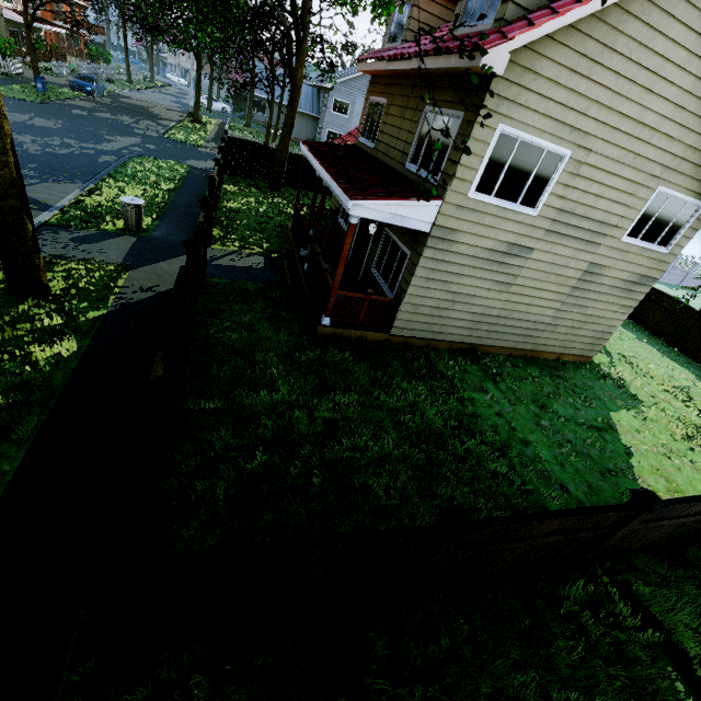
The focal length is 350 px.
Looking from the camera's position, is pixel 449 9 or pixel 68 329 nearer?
pixel 68 329

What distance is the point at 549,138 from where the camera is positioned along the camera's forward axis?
730 cm

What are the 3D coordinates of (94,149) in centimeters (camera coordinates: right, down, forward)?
(-1302, -1023, 1784)

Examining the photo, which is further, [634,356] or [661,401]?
[634,356]

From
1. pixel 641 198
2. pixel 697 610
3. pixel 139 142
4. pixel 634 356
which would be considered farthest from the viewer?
pixel 139 142

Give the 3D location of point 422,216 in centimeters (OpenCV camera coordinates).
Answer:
(157, -294, 769)

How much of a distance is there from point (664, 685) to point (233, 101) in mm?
65952

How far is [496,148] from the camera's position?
23.7 ft

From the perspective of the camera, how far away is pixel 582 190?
26.9 ft

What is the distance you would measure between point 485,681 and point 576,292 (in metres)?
9.64

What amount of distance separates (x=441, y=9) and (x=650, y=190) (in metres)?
7.52

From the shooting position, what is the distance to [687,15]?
6.50 metres

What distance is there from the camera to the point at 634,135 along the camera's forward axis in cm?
768

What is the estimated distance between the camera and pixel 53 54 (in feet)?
118

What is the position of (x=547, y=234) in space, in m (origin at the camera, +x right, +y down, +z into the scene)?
(4.90, -2.88, 8.73)

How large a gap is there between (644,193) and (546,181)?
2947 mm

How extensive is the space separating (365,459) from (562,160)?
25.0 feet

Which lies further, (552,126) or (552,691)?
(552,126)

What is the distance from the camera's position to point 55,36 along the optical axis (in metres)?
43.1

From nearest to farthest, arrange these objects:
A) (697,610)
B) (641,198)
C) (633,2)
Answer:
(697,610), (633,2), (641,198)

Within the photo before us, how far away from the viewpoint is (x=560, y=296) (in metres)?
10.1

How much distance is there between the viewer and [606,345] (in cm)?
1439

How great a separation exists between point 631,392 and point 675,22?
9.46 m
